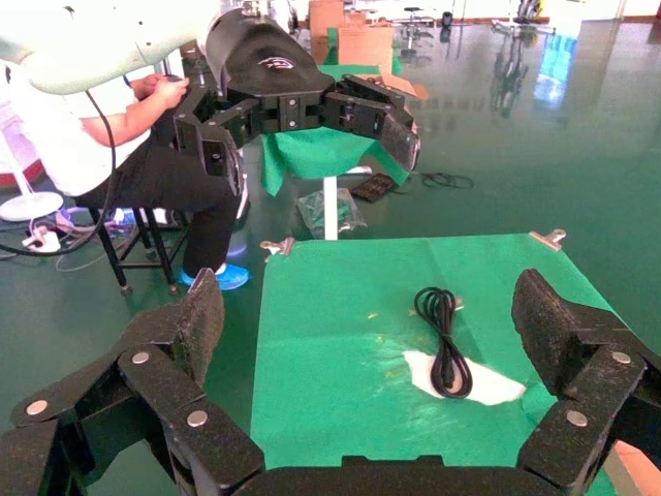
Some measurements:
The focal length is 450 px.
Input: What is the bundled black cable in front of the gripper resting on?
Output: It is lying on a table covered with a green cloth, partly over a pale torn patch.
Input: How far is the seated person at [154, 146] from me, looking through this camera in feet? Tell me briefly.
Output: 4.9ft from the camera.
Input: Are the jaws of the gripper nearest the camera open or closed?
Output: Wide open
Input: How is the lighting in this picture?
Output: Bright, with overexposed areas at the top
